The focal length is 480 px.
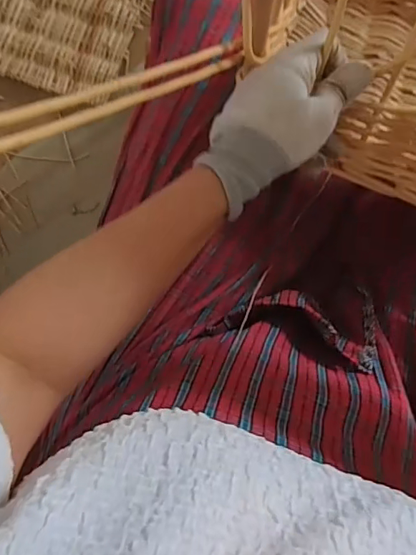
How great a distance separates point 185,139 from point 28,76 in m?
0.514

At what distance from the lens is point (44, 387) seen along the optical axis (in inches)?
12.50

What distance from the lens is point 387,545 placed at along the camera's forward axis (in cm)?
22.9

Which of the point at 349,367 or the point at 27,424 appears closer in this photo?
the point at 27,424

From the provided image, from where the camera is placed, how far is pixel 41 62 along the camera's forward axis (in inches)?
31.48

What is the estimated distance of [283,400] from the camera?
14.84 inches

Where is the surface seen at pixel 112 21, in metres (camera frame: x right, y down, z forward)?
(-0.164, -0.438, 0.787)

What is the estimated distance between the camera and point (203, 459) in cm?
23.9

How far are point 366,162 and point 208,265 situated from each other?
0.172 meters

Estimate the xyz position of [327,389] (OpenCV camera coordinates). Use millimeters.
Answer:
(93, 86, 394)

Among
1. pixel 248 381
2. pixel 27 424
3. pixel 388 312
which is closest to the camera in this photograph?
pixel 27 424

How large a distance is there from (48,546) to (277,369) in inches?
9.78

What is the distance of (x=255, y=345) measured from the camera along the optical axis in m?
0.422

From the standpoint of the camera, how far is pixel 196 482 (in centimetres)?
22.4

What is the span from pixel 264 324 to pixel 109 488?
257 mm

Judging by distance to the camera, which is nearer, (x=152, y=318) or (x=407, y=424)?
(x=407, y=424)

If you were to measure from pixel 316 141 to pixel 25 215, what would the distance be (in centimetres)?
63.6

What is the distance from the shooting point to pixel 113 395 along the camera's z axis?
15.94 inches

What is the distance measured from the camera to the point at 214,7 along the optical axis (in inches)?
16.79

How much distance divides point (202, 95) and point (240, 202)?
0.479ft

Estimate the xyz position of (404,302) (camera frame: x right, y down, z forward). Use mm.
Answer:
(190, 23, 485)

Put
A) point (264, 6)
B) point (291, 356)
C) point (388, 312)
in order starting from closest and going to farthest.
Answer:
point (264, 6), point (291, 356), point (388, 312)

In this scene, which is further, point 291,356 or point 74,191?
point 74,191
